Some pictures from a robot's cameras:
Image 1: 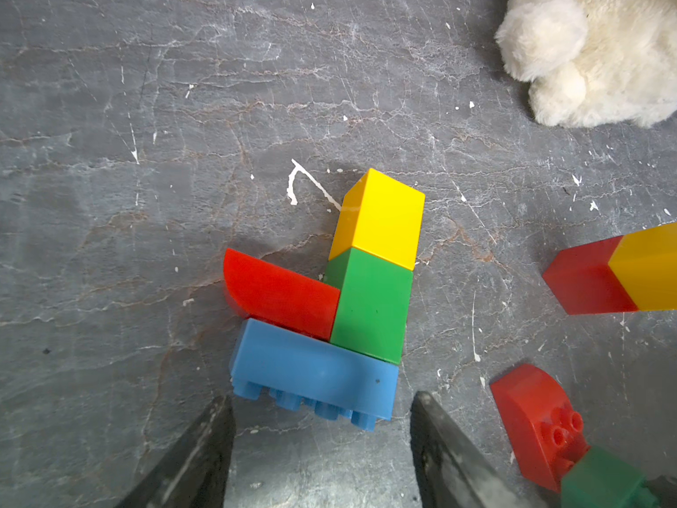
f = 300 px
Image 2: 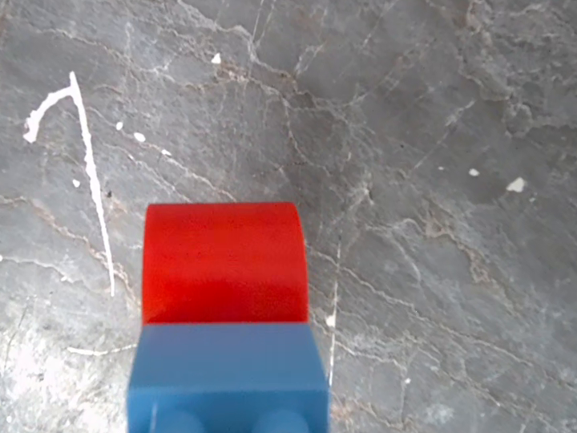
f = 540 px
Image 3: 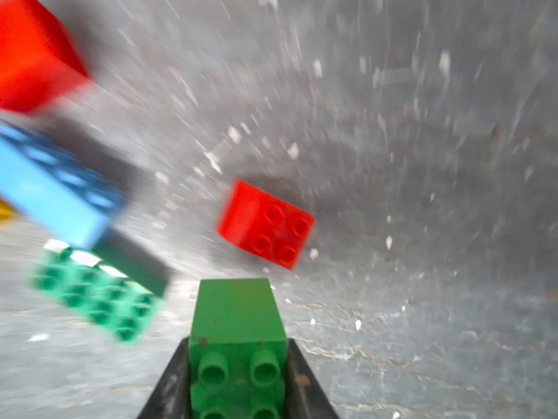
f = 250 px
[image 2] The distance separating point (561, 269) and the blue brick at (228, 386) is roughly 16.2 cm.
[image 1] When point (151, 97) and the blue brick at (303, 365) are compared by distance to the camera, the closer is the blue brick at (303, 365).
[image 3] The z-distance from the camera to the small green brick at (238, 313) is 9.0 cm.
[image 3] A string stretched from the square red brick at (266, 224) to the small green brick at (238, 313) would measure 5.2 cm.
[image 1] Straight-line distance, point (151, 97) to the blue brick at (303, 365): 14.0 cm.
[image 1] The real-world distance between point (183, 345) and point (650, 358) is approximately 32.3 cm.
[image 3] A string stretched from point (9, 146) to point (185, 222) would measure 8.6 cm.
